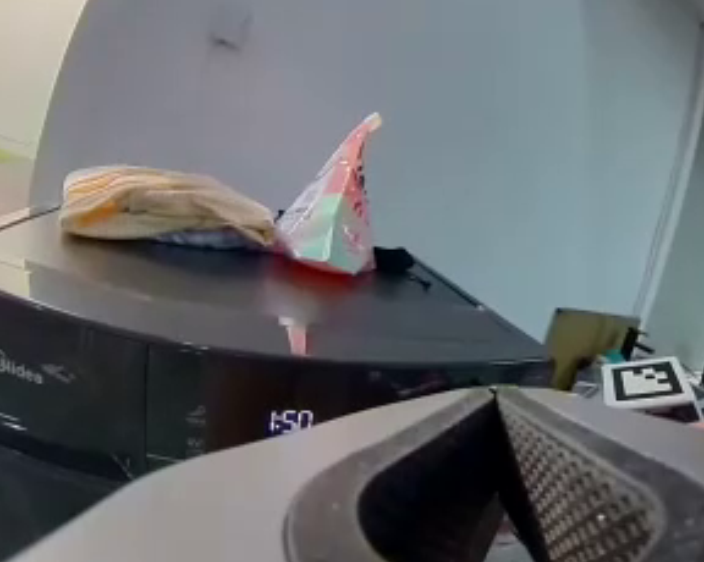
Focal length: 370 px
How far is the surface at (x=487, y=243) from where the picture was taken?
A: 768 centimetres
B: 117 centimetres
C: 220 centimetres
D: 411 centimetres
B
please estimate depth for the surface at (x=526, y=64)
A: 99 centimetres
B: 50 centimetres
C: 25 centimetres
A
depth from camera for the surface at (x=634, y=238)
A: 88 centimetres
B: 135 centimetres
B
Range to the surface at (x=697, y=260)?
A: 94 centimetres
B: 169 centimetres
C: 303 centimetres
B
